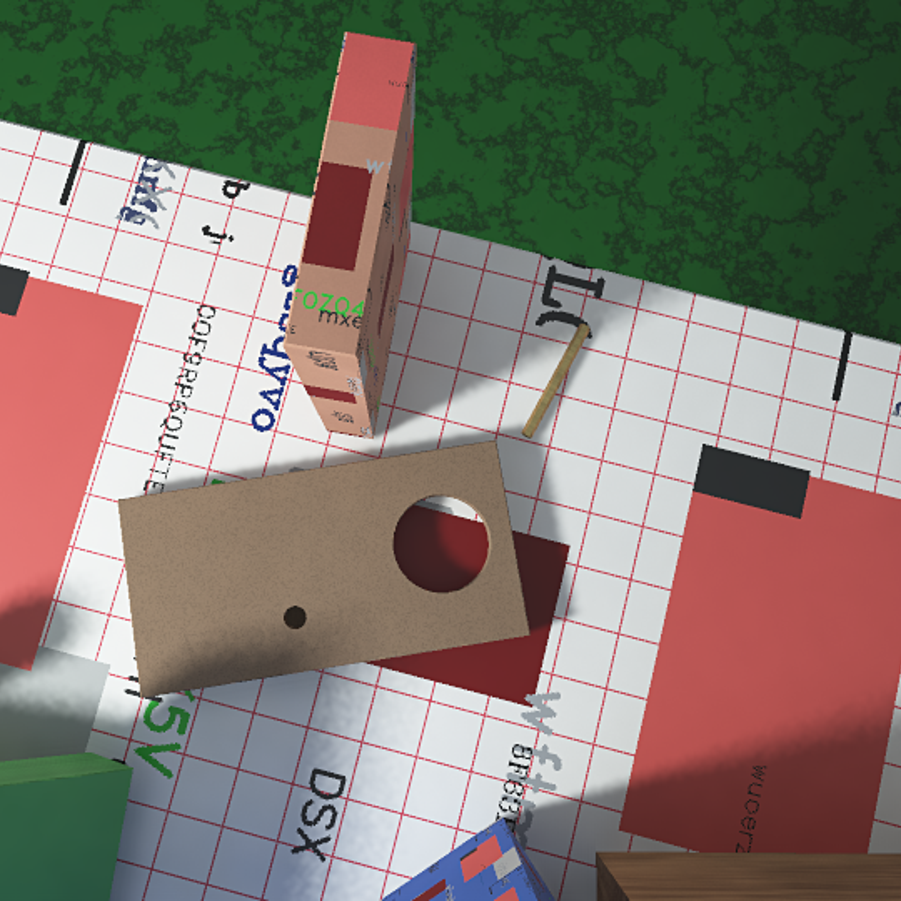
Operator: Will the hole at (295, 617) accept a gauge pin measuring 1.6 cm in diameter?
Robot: nope
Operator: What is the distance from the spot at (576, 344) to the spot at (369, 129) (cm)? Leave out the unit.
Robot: 19.0
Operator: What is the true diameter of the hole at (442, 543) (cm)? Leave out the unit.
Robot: 4.5
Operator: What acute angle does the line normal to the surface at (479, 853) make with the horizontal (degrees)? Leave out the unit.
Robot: 0
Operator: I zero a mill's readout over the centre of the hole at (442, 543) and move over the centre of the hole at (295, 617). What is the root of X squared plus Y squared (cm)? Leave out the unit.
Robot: 7.5
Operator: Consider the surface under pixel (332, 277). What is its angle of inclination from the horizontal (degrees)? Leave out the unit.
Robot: 0
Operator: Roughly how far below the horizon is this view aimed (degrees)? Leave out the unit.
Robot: 82
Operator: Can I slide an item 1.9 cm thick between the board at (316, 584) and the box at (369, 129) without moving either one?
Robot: nope
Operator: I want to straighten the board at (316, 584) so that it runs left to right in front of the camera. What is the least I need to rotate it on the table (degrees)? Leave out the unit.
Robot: 9
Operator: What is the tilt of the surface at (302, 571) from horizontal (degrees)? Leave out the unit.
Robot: 0
